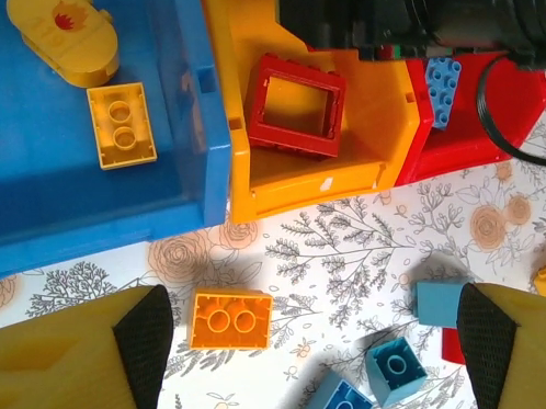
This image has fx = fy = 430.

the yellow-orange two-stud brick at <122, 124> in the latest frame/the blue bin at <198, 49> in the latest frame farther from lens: yellow-orange two-stud brick
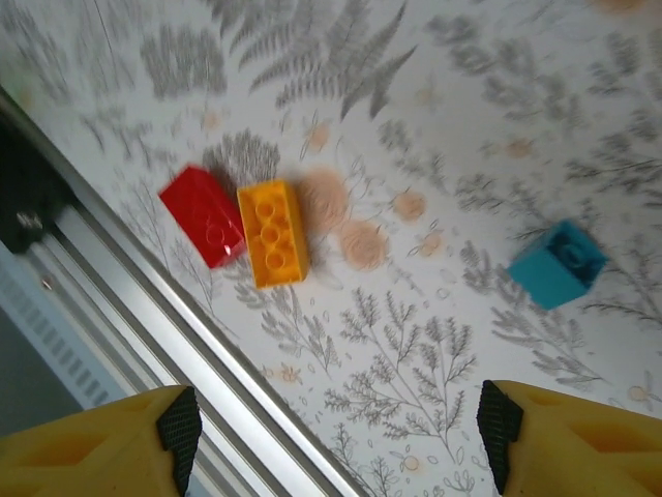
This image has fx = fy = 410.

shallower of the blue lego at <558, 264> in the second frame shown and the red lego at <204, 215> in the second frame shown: blue lego
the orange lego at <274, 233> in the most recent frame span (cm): 6.4
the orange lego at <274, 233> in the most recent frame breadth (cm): 3.7
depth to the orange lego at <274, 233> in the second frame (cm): 24.9
